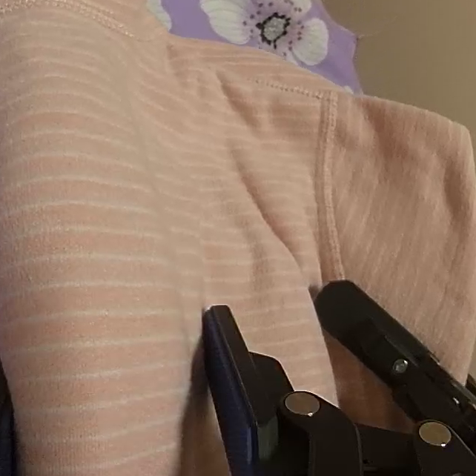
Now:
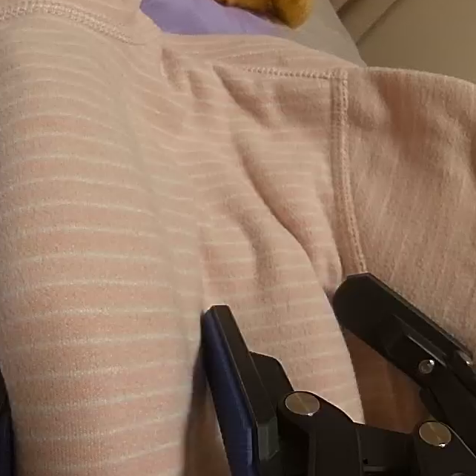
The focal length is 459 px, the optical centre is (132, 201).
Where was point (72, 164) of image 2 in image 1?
moved
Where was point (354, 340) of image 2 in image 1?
moved
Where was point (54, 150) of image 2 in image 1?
moved
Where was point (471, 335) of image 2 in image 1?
moved
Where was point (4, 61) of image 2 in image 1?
moved
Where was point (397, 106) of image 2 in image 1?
moved
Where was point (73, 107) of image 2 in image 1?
moved
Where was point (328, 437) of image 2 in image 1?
on the gripper
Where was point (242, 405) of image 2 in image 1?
on the gripper
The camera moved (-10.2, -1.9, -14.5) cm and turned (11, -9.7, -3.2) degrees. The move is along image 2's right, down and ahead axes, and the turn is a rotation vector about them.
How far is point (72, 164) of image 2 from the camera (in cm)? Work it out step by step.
Match in image 1: it moved, so can't triangulate
Estimated depth ≈ 9.6 cm
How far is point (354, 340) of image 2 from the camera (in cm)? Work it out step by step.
Match in image 1: it moved, so can't triangulate
Estimated depth ≈ 13.7 cm
